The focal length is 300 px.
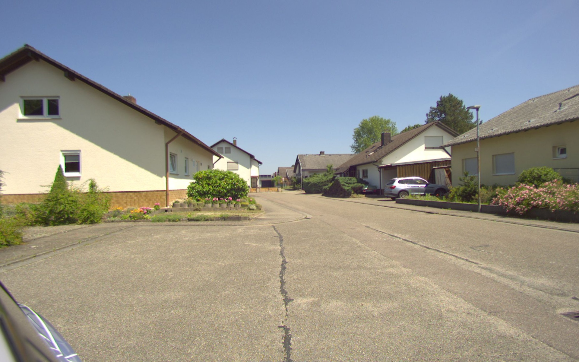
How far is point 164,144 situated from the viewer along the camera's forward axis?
15374mm

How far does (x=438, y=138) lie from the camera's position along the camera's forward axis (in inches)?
1147

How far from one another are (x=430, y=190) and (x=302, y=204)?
31.0ft

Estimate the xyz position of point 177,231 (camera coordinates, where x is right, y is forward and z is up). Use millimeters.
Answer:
(-3554, 9982, -1671)

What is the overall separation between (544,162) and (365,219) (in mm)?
10488

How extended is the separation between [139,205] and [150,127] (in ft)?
12.7

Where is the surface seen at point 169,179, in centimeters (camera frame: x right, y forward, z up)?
(-615, 1602, 5)

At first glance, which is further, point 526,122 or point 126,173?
point 526,122

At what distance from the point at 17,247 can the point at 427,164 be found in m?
26.2

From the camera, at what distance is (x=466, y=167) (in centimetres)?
2128

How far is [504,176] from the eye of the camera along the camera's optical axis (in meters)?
17.8

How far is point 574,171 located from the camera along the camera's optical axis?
13.8m

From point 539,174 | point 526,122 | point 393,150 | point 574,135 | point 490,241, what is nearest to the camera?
point 490,241

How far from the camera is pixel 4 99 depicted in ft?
48.7

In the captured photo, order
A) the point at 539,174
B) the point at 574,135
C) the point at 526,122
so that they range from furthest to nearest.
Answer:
the point at 526,122 → the point at 574,135 → the point at 539,174

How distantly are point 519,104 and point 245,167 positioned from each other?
133 ft

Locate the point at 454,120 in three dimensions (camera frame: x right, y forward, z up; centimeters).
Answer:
(3056, 5418, 1039)

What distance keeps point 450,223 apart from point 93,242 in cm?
1102

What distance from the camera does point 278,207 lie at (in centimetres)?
2025

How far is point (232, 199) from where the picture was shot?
1642cm

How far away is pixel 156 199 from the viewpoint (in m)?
15.2

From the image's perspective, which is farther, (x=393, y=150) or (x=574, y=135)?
(x=393, y=150)

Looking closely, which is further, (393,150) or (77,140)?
(393,150)
